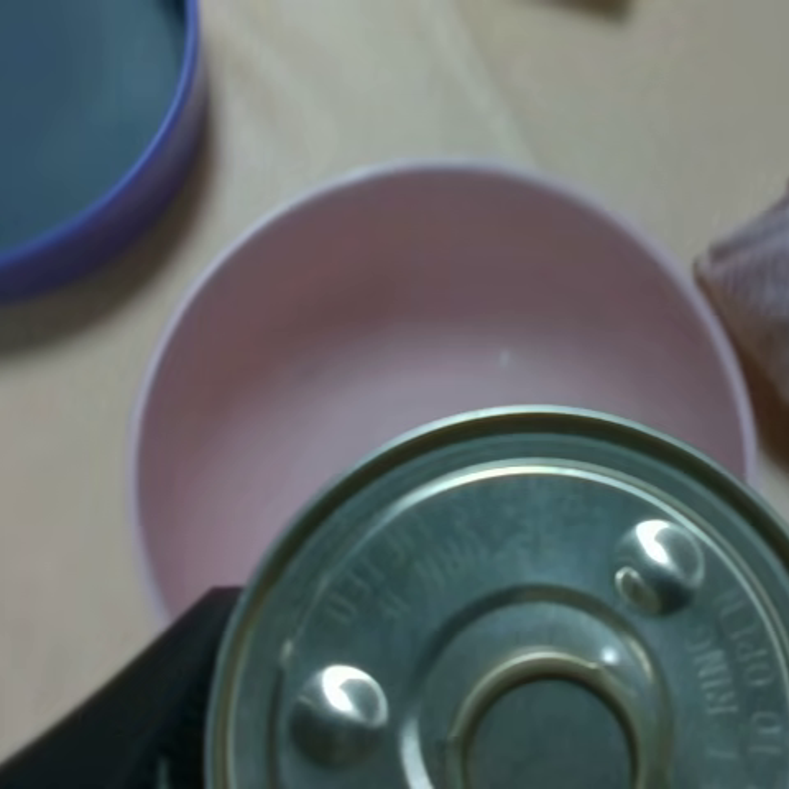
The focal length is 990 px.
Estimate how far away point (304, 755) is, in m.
0.089
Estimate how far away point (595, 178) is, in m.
0.331
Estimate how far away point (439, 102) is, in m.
0.328
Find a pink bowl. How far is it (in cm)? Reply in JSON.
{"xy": [416, 313], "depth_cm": 29.6}
